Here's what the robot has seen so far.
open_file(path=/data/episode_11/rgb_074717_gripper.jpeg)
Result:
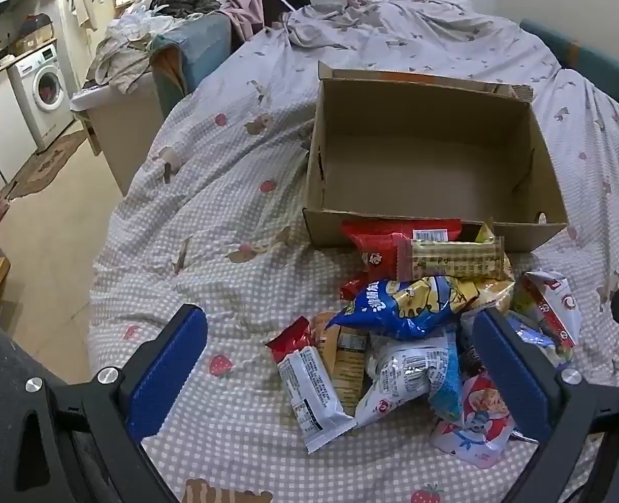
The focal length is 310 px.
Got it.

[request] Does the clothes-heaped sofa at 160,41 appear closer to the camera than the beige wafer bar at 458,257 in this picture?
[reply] No
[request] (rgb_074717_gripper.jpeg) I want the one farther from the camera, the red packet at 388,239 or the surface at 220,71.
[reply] The surface at 220,71
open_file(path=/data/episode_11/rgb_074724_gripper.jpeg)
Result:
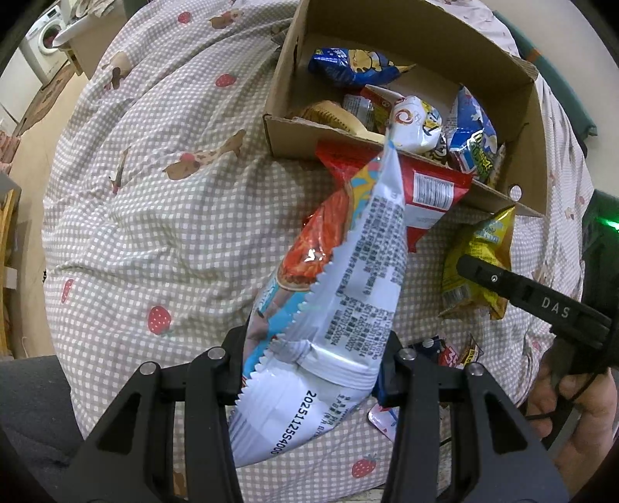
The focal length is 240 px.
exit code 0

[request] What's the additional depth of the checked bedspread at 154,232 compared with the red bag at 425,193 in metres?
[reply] 0.024 m
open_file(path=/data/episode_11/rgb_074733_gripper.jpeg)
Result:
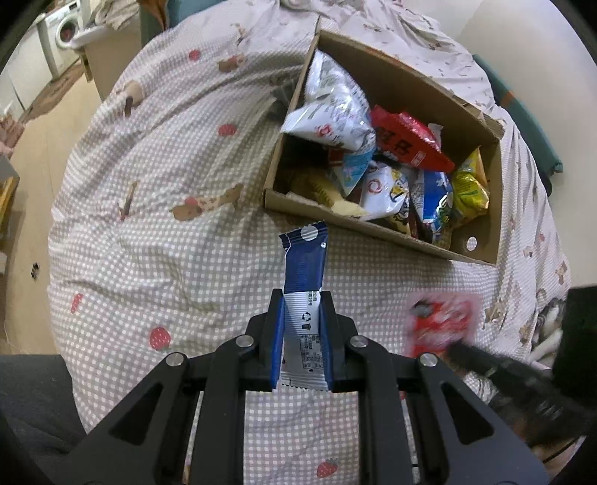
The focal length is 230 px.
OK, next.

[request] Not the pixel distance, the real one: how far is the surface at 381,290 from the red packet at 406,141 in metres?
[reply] 0.160 m
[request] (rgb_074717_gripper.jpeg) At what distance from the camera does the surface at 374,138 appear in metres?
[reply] 0.414 m
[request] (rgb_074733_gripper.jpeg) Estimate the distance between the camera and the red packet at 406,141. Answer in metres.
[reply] 0.202 m
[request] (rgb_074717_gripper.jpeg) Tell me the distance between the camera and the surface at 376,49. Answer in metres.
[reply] 0.863 m
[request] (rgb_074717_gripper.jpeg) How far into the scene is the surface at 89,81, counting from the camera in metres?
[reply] 0.654 m
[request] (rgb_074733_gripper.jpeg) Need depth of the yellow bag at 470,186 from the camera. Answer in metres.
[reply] 0.230 m
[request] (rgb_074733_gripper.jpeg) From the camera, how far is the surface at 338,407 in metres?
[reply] 0.179 m
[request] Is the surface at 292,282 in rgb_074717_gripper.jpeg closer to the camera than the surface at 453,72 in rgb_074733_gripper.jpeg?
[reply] Yes
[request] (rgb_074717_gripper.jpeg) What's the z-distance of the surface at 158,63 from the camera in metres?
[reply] 0.427 m
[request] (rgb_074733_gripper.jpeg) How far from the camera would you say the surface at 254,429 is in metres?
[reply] 0.151 m
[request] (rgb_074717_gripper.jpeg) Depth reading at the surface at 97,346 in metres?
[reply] 0.248 m
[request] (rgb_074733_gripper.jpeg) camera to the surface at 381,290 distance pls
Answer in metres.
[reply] 0.236 m
